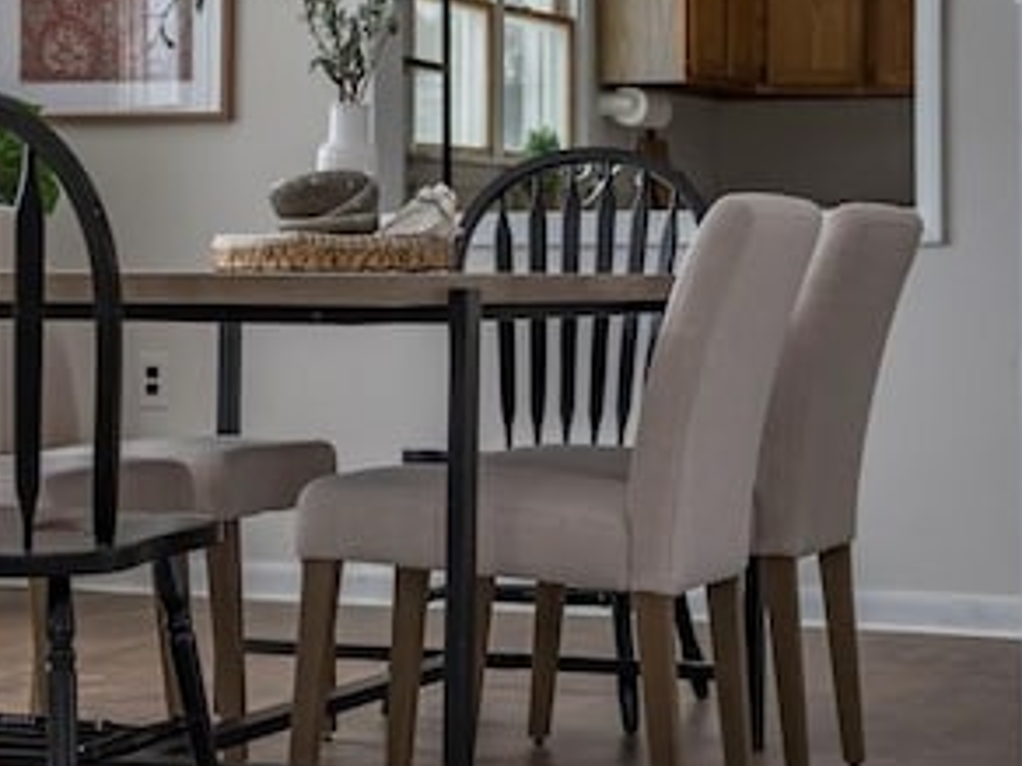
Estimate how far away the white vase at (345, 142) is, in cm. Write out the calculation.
Endpoints: (345, 100), (345, 171)
Real span ≈ 10.6 cm
Apparent span = 171 − 100 = 71 px
Focal length ≈ 2900 px
Distance = focal length × real span ÷ apparent span = 2900 × 10.6 ÷ 71 = 433.0 cm
